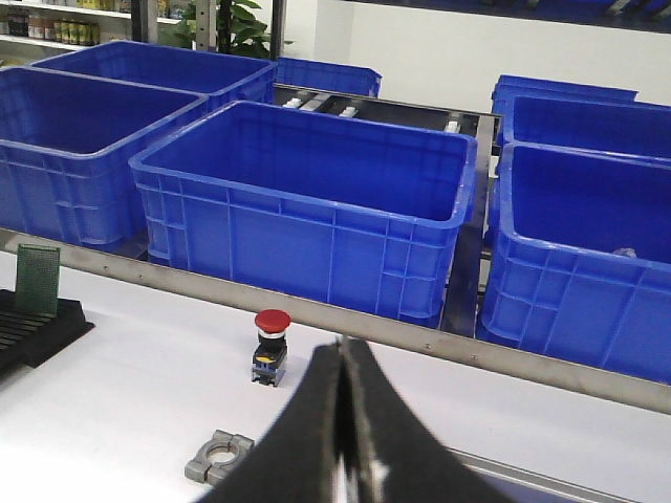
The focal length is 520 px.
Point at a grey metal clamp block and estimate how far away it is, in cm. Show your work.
Location: (201, 471)
Endpoints: (197, 482), (237, 435)
Size in pixels = √((237 − 197)² + (482 − 435)²) = 62 px
True size ≈ 5.1 cm
Distance = focal length × true size / size in pixels = 520 × 5.1 / 62 = 42.8 cm
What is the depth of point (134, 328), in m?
0.634
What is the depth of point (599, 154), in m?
0.781
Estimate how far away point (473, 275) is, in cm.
74.3
